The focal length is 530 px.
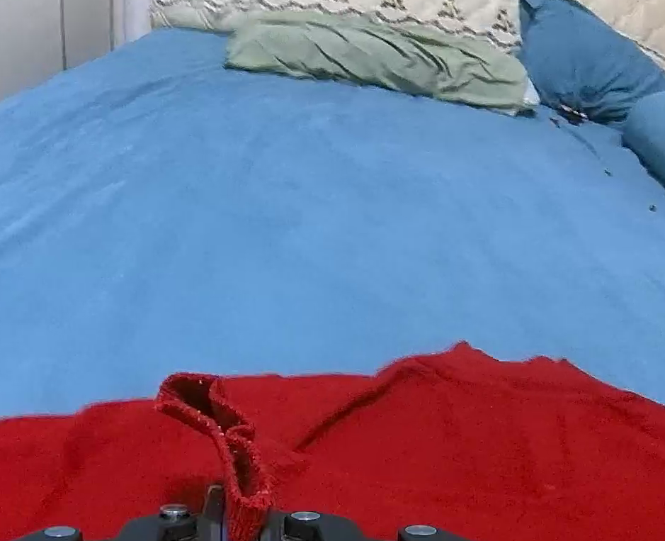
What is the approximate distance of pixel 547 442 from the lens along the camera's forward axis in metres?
0.253

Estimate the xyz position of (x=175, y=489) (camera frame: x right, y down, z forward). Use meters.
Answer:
(-0.060, 0.085, 0.186)

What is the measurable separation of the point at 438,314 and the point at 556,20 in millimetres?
1221

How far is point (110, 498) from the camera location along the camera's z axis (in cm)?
18.0

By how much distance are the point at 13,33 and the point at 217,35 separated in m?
0.523

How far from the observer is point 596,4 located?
4.017 feet

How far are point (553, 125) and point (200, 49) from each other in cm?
77.0

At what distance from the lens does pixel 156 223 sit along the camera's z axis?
395mm

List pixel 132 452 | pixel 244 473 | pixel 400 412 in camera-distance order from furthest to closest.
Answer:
pixel 400 412
pixel 132 452
pixel 244 473

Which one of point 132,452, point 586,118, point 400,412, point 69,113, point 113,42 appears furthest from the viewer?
point 113,42

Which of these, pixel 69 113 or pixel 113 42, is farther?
pixel 113 42

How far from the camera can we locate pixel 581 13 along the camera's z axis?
1.181 m

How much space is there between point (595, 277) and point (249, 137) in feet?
1.329

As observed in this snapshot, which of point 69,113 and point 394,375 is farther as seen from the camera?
point 69,113

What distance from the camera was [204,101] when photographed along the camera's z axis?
2.387 feet

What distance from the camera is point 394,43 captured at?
1.002m

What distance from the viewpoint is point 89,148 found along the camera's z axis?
0.522 meters

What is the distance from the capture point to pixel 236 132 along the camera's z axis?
0.612m

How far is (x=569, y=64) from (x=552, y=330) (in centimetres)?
109.9

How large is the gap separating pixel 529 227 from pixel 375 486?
38.2cm

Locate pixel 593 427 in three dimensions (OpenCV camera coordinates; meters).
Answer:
(0.155, 0.082, 0.269)

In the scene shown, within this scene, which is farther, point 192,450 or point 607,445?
point 607,445

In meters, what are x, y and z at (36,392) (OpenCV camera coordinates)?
(-0.149, 0.058, 0.230)
